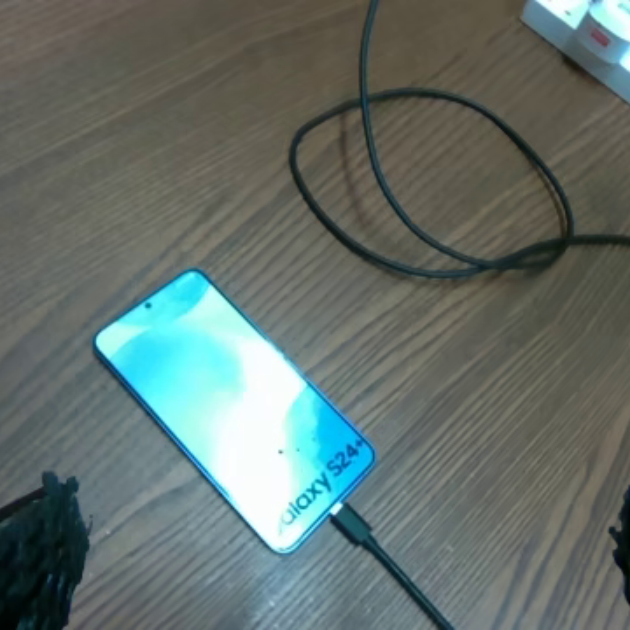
Compared with the jaws, the phone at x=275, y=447 is off to the left.
The forward distance from the fingertips along the tool axis to the phone is 17.2 cm.
